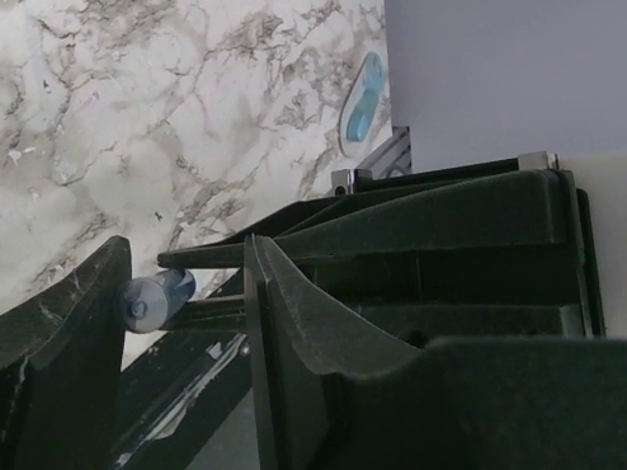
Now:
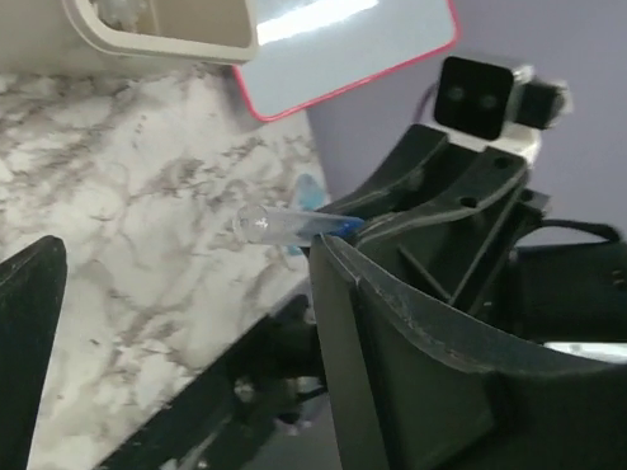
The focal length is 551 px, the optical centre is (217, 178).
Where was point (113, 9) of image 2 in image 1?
out of view
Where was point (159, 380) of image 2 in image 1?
hidden
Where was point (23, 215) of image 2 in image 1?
[94, 55]
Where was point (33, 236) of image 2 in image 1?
[104, 84]
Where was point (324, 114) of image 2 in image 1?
out of view
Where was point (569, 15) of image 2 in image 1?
out of view
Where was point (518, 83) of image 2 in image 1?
out of view
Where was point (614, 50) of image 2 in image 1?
out of view
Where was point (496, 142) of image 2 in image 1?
out of view
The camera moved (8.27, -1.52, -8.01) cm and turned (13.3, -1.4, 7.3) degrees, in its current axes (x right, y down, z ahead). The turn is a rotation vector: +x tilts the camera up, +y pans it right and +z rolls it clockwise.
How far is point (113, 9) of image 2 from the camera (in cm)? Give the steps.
Same point in image 1: out of view, so can't triangulate
Depth by eye ≈ 49.8 cm
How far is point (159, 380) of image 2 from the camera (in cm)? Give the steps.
Same point in image 1: hidden, so can't triangulate
Depth by eye ≈ 53.0 cm
